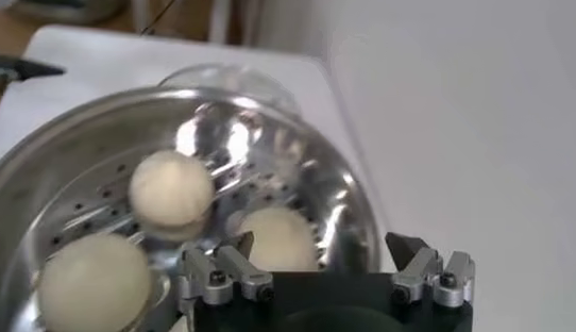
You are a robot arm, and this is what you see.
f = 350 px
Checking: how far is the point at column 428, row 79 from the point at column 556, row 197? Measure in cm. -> 26
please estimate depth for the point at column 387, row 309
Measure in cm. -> 14
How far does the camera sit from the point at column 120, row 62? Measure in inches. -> 25
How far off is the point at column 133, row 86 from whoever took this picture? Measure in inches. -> 24
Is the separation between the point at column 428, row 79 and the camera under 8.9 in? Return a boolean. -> False
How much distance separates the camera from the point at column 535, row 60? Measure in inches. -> 14
